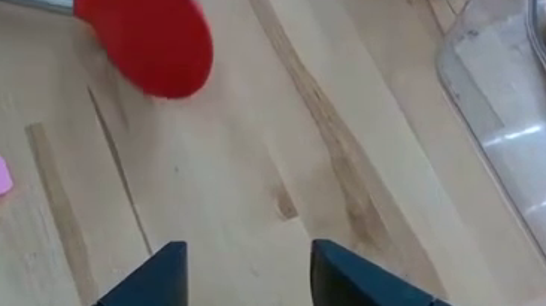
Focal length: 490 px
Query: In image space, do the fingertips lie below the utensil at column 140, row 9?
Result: yes
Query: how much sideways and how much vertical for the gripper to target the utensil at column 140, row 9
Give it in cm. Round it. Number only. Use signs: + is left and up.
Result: [5, 5]
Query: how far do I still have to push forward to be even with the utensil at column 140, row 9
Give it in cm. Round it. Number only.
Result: 20
